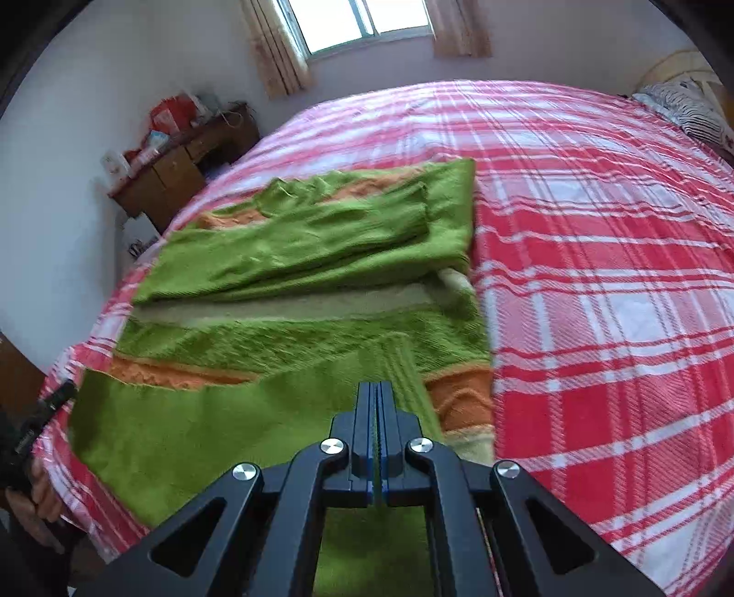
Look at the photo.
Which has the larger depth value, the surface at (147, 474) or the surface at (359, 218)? The surface at (359, 218).
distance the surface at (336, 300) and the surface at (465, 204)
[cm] Approximately 12.6 cm.
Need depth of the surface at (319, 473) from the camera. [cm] Approximately 6.8 cm.
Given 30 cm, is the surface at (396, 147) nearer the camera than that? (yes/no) No.
